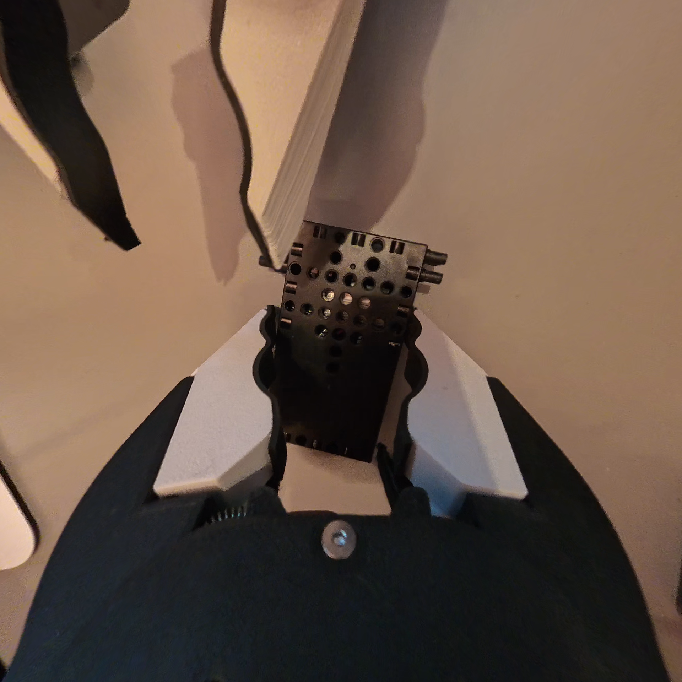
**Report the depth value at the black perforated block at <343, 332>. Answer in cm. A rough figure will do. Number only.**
13

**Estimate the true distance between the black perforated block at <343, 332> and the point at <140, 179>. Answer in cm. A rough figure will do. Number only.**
12

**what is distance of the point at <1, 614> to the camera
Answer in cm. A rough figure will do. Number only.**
21

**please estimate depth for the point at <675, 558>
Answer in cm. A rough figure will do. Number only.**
19

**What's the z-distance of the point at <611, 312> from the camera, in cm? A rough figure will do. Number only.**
15

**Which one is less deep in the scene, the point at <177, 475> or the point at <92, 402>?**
point at <177, 475>

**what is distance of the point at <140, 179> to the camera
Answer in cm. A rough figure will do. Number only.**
14

